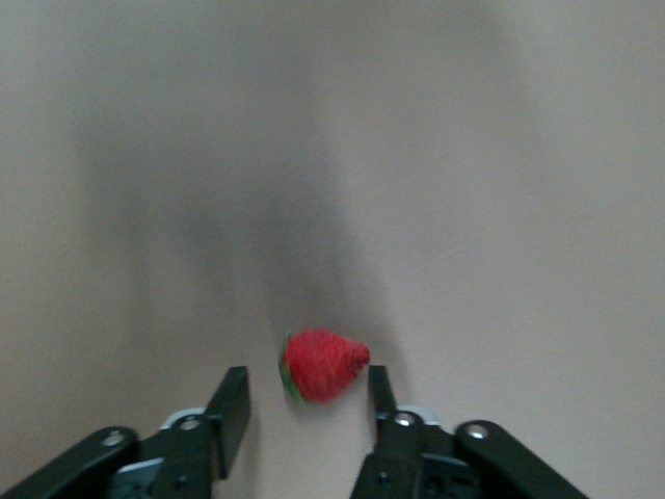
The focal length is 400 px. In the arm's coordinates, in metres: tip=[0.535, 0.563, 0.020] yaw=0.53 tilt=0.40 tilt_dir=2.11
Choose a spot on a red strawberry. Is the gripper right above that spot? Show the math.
Red strawberry: at (322, 361)
Spot straight below the gripper: (309, 396)
Error right in the image ≈ 0.006 m
Error up in the image ≈ 0.014 m
Image right, in the arm's axes = (cos(yaw), sin(yaw)) = (cos(0.53), sin(0.53)) = (0.863, 0.506)
Image up, in the arm's axes = (-sin(yaw), cos(yaw)) = (-0.506, 0.863)
Move = error right · image right + error up · image up = 0.006 · (0.863, 0.506) + 0.014 · (-0.506, 0.863) = (-0.002, 0.015) m
Goal = tip + move = (0.535, 0.563) + (-0.002, 0.015) = (0.533, 0.578) m
Length of the move = √((-0.002)² + 0.015²) = 0.015 m
Lined up (within 0.02 m)? 0.015 < 0.02, so yes
